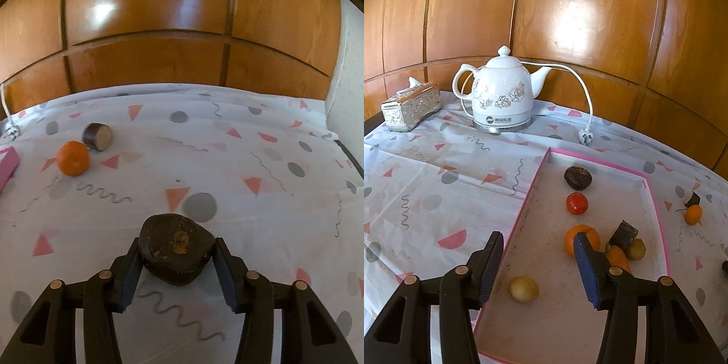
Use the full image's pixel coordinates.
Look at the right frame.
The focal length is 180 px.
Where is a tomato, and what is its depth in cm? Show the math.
Location: (576, 204)
Edges: (565, 204), (588, 204)
Apparent span = 588 - 565 = 23 px
True span ≈ 2.9 cm
Depth = focal length * true span / apparent span = 180 * 2.9 / 23 = 22.7 cm
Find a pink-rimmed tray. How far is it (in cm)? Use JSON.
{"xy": [647, 189], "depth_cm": 26.3}
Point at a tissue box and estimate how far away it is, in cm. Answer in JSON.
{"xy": [412, 106], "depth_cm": 35.9}
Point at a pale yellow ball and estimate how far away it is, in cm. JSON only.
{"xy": [523, 288], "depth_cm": 13.8}
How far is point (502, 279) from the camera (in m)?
0.162
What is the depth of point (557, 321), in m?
0.135
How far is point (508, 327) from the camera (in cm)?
12.7
